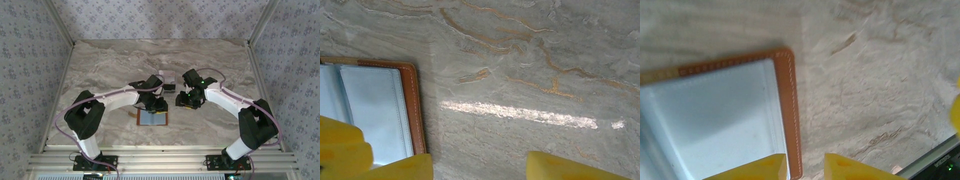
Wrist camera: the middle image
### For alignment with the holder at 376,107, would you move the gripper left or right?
Left for the holder at 376,107.

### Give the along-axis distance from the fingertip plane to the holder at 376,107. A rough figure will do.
I'd say 8 centimetres.

